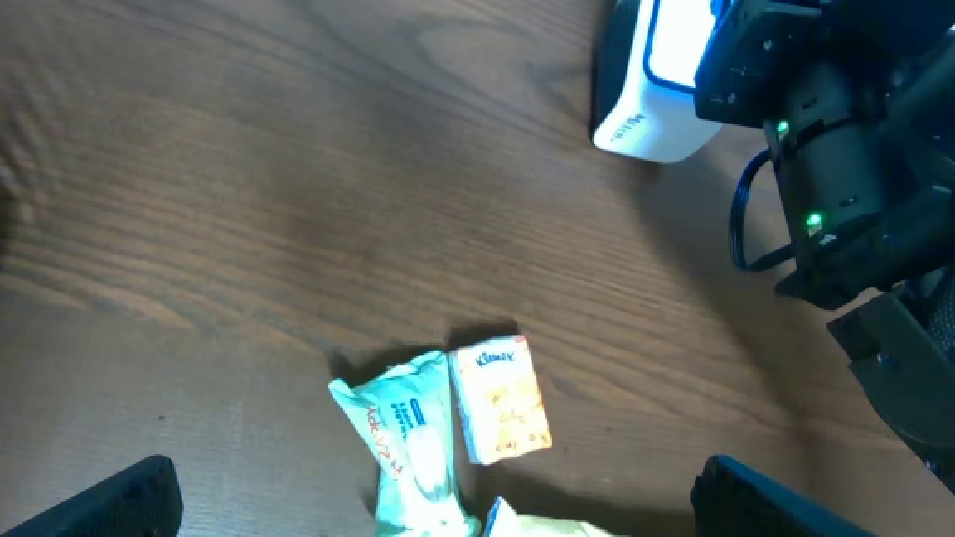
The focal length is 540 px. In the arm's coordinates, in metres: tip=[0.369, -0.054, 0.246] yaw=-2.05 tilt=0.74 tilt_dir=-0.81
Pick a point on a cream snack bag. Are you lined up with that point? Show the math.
Cream snack bag: at (499, 396)
Where the gripper would land if it went straight down: (311, 443)
Offset right in the image ≈ 0.111 m
Offset up in the image ≈ 0.029 m
Image right, in the arm's axes = (cos(yaw), sin(yaw)) = (cos(-2.05), sin(-2.05)) = (-0.461, -0.887)
Image up, in the arm's axes = (-sin(yaw), cos(yaw)) = (0.887, -0.461)
Move = offset right * image right + offset up * image up = 0.111 * (-0.461, -0.887) + 0.029 * (0.887, -0.461) = (-0.025, -0.112) m
Goal = tip + move = (0.369, -0.054) + (-0.025, -0.112) = (0.344, -0.166) m
Distance to move = sqrt((-0.025)^2 + (-0.112)^2) = 0.115 m
Lined up (within 0.02 m)? 0.115 >= 0.02, so no
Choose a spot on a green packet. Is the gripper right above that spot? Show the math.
Green packet: at (397, 406)
Where the gripper would land if it went straight down: (311, 443)
Offset right in the image ≈ 0.045 m
Offset up in the image ≈ 0.022 m
Image right, in the arm's axes = (cos(yaw), sin(yaw)) = (cos(-2.05), sin(-2.05)) = (-0.461, -0.887)
Image up, in the arm's axes = (-sin(yaw), cos(yaw)) = (0.887, -0.461)
Move = offset right * image right + offset up * image up = 0.045 * (-0.461, -0.887) + 0.022 * (0.887, -0.461) = (-0.001, -0.050) m
Goal = tip + move = (0.369, -0.054) + (-0.001, -0.050) = (0.368, -0.104) m
Distance to move = sqrt((-0.001)^2 + (-0.050)^2) = 0.050 m
Lined up (within 0.02 m)? 0.050 >= 0.02, so no
